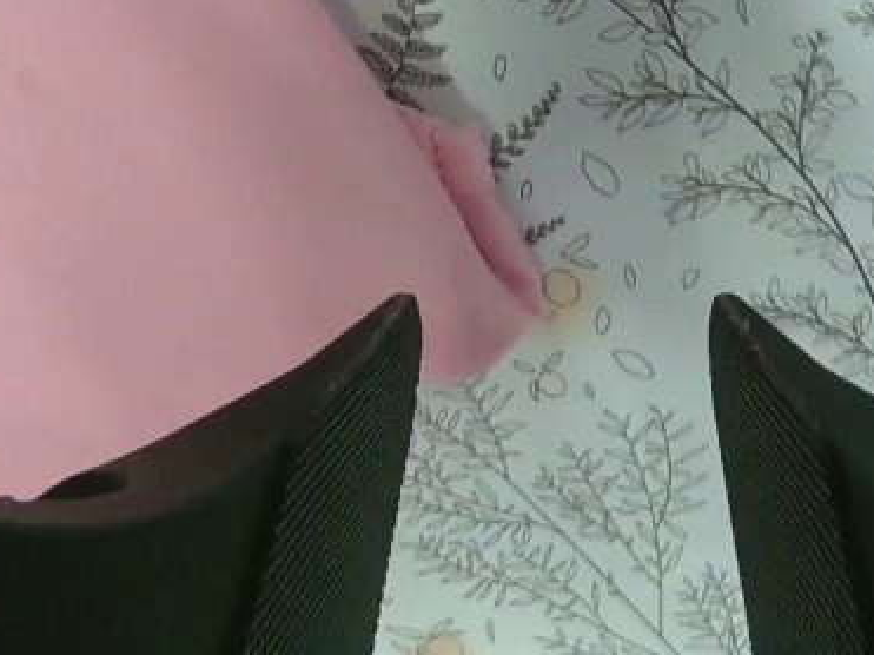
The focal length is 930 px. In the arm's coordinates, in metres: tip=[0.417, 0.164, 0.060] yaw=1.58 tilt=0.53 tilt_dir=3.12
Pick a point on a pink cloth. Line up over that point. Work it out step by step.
Pink cloth: pixel (116, 177)
Where the gripper would land: (562, 212)
Error right in the image ≈ -0.092 m
Error up in the image ≈ 0.008 m
Image right, in the arm's axes = (cos(yaw), sin(yaw)) = (cos(1.58), sin(1.58)) = (-0.009, 1.000)
Image up, in the arm's axes = (-sin(yaw), cos(yaw)) = (-1.000, -0.009)
Move = error right × image right + error up × image up = -0.092 × (-0.009, 1.000) + 0.008 × (-1.000, -0.009) = (-0.007, -0.092) m
Target = tip + move = (0.417, 0.164) + (-0.007, -0.092) = (0.410, 0.072) m
Length of the move = √((-0.007)² + (-0.092)²) = 0.092 m
Lined up before moving (within 0.02 m)? 0.092 ≥ 0.02, so no
